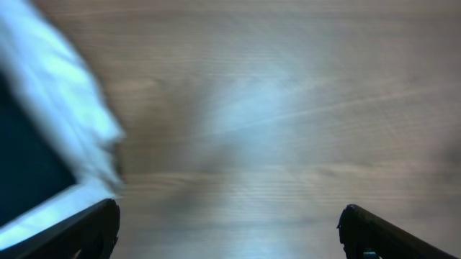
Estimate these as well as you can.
how far is the black garment near (36,175) in front of gripper along the direction its pointing
Answer in a sentence. Answer: For the fingertips to be even with the black garment near (36,175), the arm must advance 3.8 inches.
Which way should the end effector shift to line up with the black garment near (36,175), left or right? Answer in a sentence. Answer: For alignment with the black garment near (36,175), the direction of travel is left.
